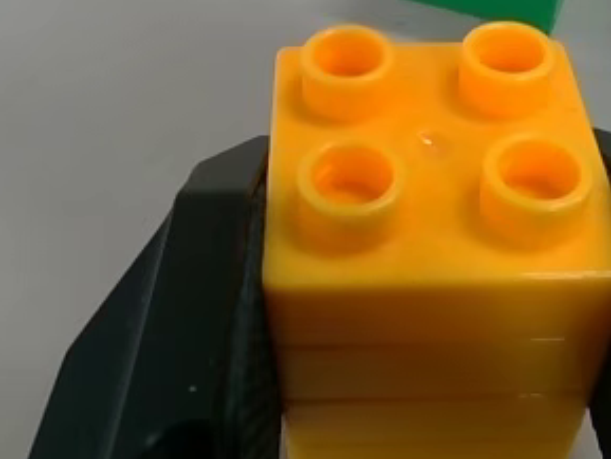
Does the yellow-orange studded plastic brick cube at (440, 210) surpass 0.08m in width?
nope
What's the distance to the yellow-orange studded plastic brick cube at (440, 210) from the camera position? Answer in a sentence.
Seen from the camera, the yellow-orange studded plastic brick cube at (440, 210) lies at a depth of 7.6cm.
